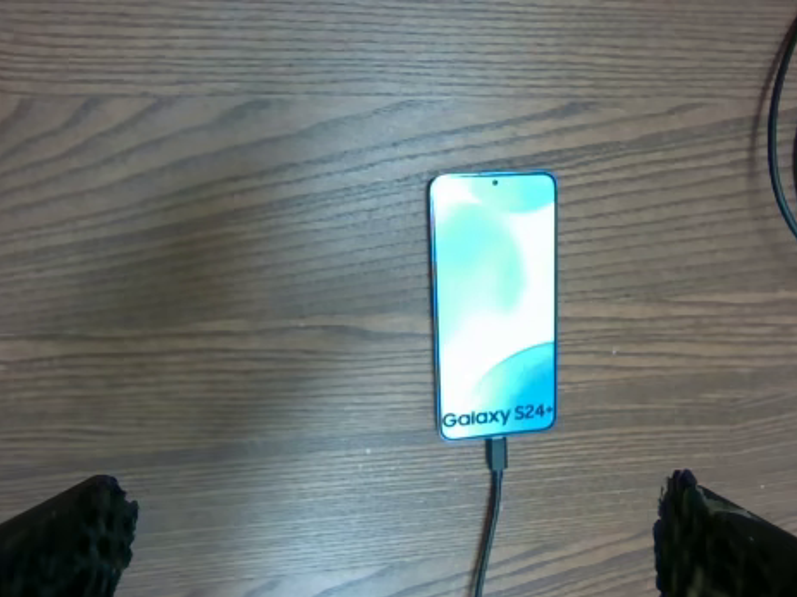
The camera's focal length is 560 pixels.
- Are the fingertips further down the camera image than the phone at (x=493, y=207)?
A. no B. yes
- B
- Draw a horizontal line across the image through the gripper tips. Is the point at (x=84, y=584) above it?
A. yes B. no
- B
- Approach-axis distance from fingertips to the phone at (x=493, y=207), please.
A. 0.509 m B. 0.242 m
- B
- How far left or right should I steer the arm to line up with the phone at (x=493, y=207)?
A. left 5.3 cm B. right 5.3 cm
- B
